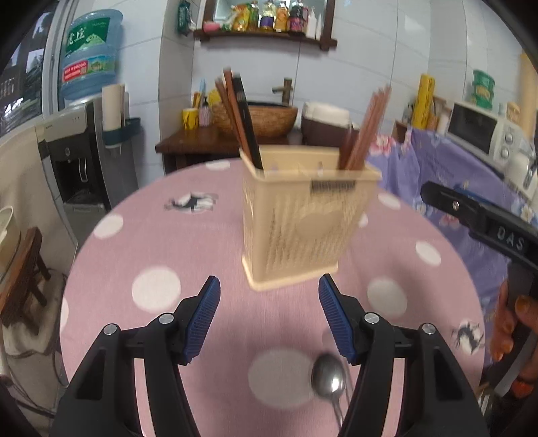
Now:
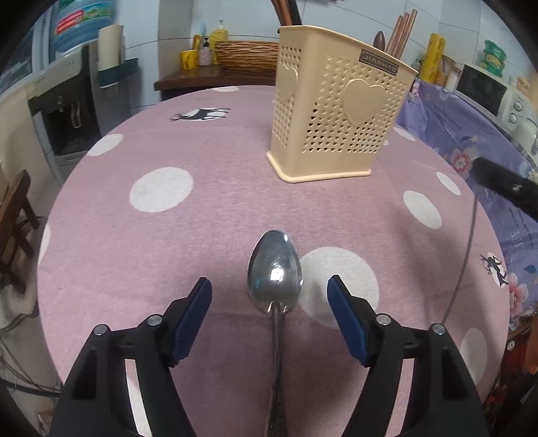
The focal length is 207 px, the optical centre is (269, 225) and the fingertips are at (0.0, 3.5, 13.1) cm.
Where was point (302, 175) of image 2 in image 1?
[269, 282]
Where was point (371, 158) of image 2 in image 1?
[336, 257]
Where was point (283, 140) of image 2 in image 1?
[250, 255]
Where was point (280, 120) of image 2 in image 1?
[247, 238]
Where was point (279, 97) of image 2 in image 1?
[245, 219]
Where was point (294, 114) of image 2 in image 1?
[254, 242]
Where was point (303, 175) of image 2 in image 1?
[270, 281]
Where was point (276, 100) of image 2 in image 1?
[244, 220]
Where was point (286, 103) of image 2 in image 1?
[249, 228]
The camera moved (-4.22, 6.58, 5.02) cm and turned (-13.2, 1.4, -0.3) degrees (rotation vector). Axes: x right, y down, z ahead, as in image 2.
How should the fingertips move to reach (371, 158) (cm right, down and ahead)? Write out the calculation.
Same point in image 1: (336, 257)
Lens distortion: too large to triangulate
Depth by eye ≈ 22.5 cm
Right of the camera ≈ 12.7 cm
Down from the camera ≈ -8.4 cm
From the fingertips = (right, down, depth) - fingertips = (12.7, -8.4, 22.5) - (0.0, 3.5, 13.1) = (12.7, -11.9, 9.4) cm
If I closed now, would that point be between the fingertips? no
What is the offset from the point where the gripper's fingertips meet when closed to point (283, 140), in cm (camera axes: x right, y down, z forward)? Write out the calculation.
Same point in image 1: (250, 255)
Lens distortion: too large to triangulate
Depth by eye ≈ 19.5 cm
Right of the camera ≈ 1.4 cm
Down from the camera ≈ -8.6 cm
From the fingertips = (right, down, depth) - fingertips = (1.4, -8.6, 19.5) - (0.0, 3.5, 13.1) = (1.4, -12.1, 6.4) cm
If I closed now, would that point be between the fingertips? no
